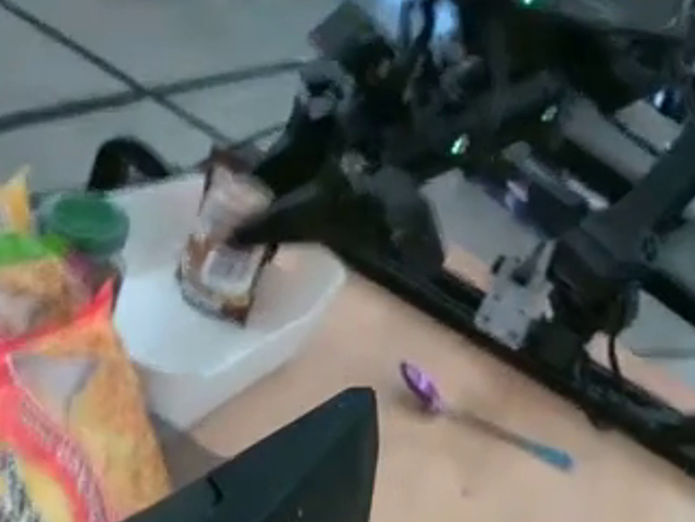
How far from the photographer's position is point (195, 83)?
308.2 centimetres

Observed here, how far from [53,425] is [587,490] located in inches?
16.48

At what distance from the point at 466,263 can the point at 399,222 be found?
18.18 inches

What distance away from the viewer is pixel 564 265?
630 mm

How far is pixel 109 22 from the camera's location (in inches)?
126.23

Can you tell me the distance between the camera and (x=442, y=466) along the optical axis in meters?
0.52

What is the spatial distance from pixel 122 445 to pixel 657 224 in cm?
46.8

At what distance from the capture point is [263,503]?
0.230ft

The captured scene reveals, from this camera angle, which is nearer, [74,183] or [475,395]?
[475,395]

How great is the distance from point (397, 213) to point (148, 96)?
266.7cm

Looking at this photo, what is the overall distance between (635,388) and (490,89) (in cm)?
43.8

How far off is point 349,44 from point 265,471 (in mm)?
315

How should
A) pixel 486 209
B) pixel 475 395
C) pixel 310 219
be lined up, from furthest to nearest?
1. pixel 486 209
2. pixel 475 395
3. pixel 310 219

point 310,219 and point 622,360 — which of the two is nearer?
point 310,219

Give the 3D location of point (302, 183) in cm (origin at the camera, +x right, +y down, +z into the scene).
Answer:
(-2.5, -4.6, 43.6)

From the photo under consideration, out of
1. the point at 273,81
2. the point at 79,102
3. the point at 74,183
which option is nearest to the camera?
the point at 74,183

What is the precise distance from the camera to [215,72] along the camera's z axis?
3.26m

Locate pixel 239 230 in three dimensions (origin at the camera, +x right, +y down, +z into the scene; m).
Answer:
(-0.056, -0.016, 0.402)

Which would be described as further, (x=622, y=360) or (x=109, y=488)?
(x=622, y=360)

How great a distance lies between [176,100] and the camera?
9.424 feet

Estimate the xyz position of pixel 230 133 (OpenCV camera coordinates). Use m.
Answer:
(-0.428, -0.488, 2.843)

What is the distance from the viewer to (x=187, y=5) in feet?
12.60

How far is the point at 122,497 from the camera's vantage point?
34.1 cm
